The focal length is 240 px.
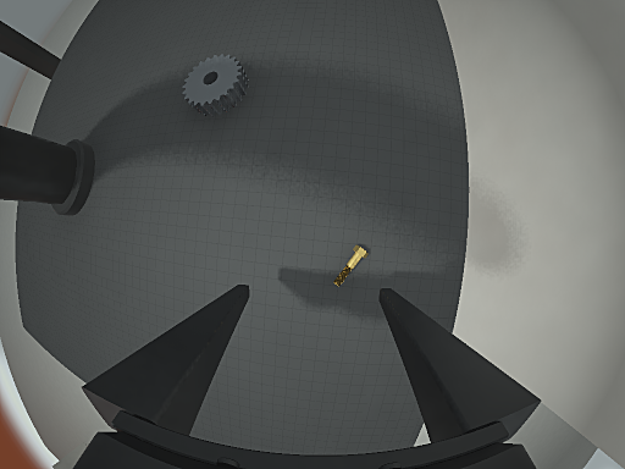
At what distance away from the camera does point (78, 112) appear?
19.4cm

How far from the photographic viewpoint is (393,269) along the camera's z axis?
16.9 centimetres

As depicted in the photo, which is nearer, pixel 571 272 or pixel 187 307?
pixel 187 307

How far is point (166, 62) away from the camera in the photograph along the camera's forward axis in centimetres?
18.4

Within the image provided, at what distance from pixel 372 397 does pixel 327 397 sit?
1.48 inches

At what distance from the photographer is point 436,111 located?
167mm

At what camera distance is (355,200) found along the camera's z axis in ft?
0.561

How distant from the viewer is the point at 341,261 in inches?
6.73

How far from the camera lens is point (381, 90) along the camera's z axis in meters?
0.170

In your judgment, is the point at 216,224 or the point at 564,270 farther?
the point at 564,270

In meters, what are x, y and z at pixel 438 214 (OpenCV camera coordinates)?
(0.095, -0.015, 0.167)

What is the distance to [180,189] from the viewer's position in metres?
0.179

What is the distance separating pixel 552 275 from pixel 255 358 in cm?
47.6

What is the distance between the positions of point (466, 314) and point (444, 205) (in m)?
0.556

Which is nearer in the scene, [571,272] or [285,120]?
[285,120]

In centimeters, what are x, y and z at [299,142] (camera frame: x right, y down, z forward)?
(-1.0, -6.9, 17.4)

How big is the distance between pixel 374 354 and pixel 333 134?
0.169 metres
